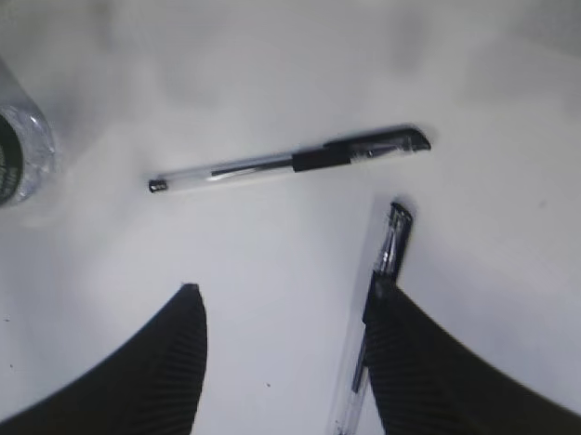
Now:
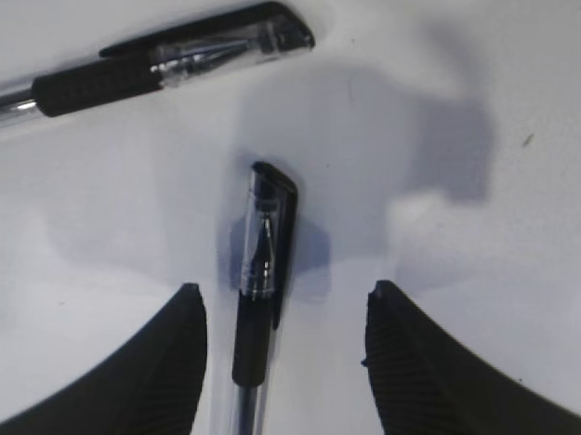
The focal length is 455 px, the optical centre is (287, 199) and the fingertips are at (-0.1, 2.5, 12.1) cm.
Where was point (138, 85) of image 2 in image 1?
[341, 161]
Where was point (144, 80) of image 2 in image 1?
[344, 159]
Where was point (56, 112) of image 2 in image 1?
[299, 169]
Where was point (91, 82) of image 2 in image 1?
[318, 158]
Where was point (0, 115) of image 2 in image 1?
[272, 169]
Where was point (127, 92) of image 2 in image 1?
[335, 164]
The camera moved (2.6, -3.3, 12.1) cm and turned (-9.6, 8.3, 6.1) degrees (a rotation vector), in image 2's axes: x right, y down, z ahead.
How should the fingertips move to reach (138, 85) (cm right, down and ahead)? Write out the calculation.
Match in image 1: (341, 161)
Lens distortion: small
With the camera's turn undone = (341, 161) rotated by (9.6, -8.3, -6.1) degrees = (267, 81)
Shift in x = 267 - 138 = 129 px
Pixels from centre = 267 - 287 = -20 px
Depth = (focal length * move right - pixels from centre * move ahead) / shift = (455 * 2.6 - (-20) * 12.1) / 129 = (1183 - (-242)) / 129 = 1425 / 129 = 11.0 cm
Right of the camera = (x - centre x) * depth / focal length = (138 - 287) * 11.0 / 455 = -3.6 cm
Down from the camera = (y - centre y) * depth / focal length = (85 - 199) * 11.0 / 455 = -2.8 cm
From the fingertips = (right, down, depth) - fingertips = (-3.6, -2.8, 11.0) - (-0.1, 2.5, 12.1) = (-3.5, -5.3, -1.1) cm
Is that point where the fingertips would close? no
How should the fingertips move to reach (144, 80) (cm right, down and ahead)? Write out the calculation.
Match in image 1: (344, 159)
Lens distortion: small
With the camera's turn undone = (344, 159) rotated by (9.6, -8.3, -6.1) degrees = (270, 78)
Shift in x = 270 - 144 = 126 px
Pixels from centre = 270 - 287 = -17 px
Depth = (focal length * move right - pixels from centre * move ahead) / shift = (455 * 2.6 - (-17) * 12.1) / 126 = (1183 - (-205.7)) / 126 = 1388.7 / 126 = 11.0 cm
Right of the camera = (x - centre x) * depth / focal length = (144 - 287) * 11.0 / 455 = -3.5 cm
Down from the camera = (y - centre y) * depth / focal length = (80 - 199) * 11.0 / 455 = -2.9 cm
From the fingertips = (right, down, depth) - fingertips = (-3.5, -2.9, 11.0) - (-0.1, 2.5, 12.1) = (-3.4, -5.4, -1.1) cm
Is that point where the fingertips would close? no
